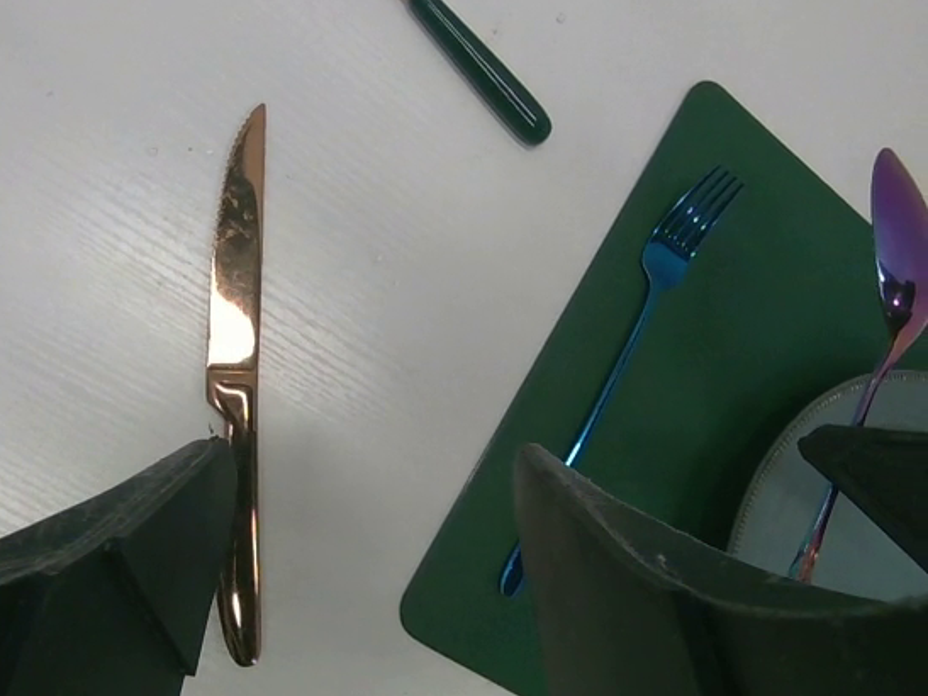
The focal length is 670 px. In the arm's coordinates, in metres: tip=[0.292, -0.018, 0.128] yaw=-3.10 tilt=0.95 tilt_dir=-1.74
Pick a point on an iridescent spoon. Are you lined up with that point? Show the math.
Iridescent spoon: at (900, 211)
Going straight down, the gripper lands at: (297, 429)
Error right in the image ≈ 0.184 m
Error up in the image ≈ 0.076 m
Image right, in the arm's axes = (cos(yaw), sin(yaw)) = (cos(-3.10), sin(-3.10)) = (-0.999, -0.042)
Image up, in the arm's axes = (-sin(yaw), cos(yaw)) = (0.042, -0.999)
Move = error right * image right + error up * image up = 0.184 * (-0.999, -0.042) + 0.076 * (0.042, -0.999) = (-0.181, -0.084) m
Target = tip + move = (0.292, -0.018) + (-0.181, -0.084) = (0.111, -0.102) m
Distance to move = sqrt((-0.181)^2 + (-0.084)^2) = 0.200 m
Lined up (within 0.02 m)? 0.200 >= 0.02, so no
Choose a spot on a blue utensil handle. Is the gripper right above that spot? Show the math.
Blue utensil handle: at (511, 581)
Going straight down, the gripper lands at: (297, 429)
Error right in the image ≈ 0.094 m
Error up in the image ≈ -0.066 m
Image right, in the arm's axes = (cos(yaw), sin(yaw)) = (cos(-3.10), sin(-3.10)) = (-0.999, -0.042)
Image up, in the arm's axes = (-sin(yaw), cos(yaw)) = (0.042, -0.999)
Move = error right * image right + error up * image up = 0.094 * (-0.999, -0.042) + (-0.066) * (0.042, -0.999) = (-0.097, 0.062) m
Target = tip + move = (0.292, -0.018) + (-0.097, 0.062) = (0.195, 0.044) m
Distance to move = sqrt((-0.097)^2 + 0.062^2) = 0.115 m
Lined up (within 0.02 m)? 0.115 >= 0.02, so no
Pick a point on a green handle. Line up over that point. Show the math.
Green handle: at (499, 89)
Going straight down, the gripper lands at: (297, 429)
Error right in the image ≈ 0.083 m
Error up in the image ≈ 0.147 m
Image right, in the arm's axes = (cos(yaw), sin(yaw)) = (cos(-3.10), sin(-3.10)) = (-0.999, -0.042)
Image up, in the arm's axes = (-sin(yaw), cos(yaw)) = (0.042, -0.999)
Move = error right * image right + error up * image up = 0.083 * (-0.999, -0.042) + 0.147 * (0.042, -0.999) = (-0.077, -0.150) m
Target = tip + move = (0.292, -0.018) + (-0.077, -0.150) = (0.215, -0.168) m
Distance to move = sqrt((-0.077)^2 + (-0.150)^2) = 0.169 m
Lined up before the move (within 0.02 m)? 0.169 >= 0.02, so no
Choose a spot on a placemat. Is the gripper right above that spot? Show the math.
Placemat: at (771, 321)
Going straight down, the gripper lands at: (297, 429)
Error right in the image ≈ 0.235 m
Error up in the image ≈ 0.054 m
Image right, in the arm's axes = (cos(yaw), sin(yaw)) = (cos(-3.10), sin(-3.10)) = (-0.999, -0.042)
Image up, in the arm's axes = (-sin(yaw), cos(yaw)) = (0.042, -0.999)
Move = error right * image right + error up * image up = 0.235 * (-0.999, -0.042) + 0.054 * (0.042, -0.999) = (-0.232, -0.064) m
Target = tip + move = (0.292, -0.018) + (-0.232, -0.064) = (0.060, -0.082) m
Distance to move = sqrt((-0.232)^2 + (-0.064)^2) = 0.241 m
Lined up (within 0.02 m)? 0.241 >= 0.02, so no
